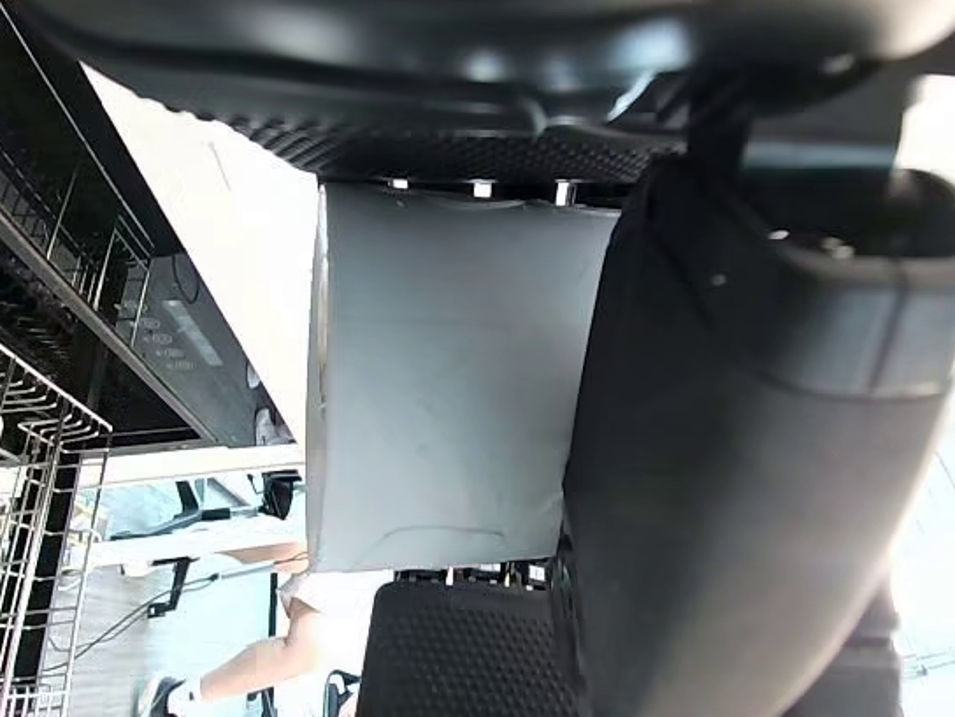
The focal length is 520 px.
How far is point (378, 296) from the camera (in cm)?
7.8
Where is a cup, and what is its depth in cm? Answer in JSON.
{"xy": [441, 378], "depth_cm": 8.0}
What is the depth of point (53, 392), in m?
0.51
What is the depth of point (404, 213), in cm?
8.0
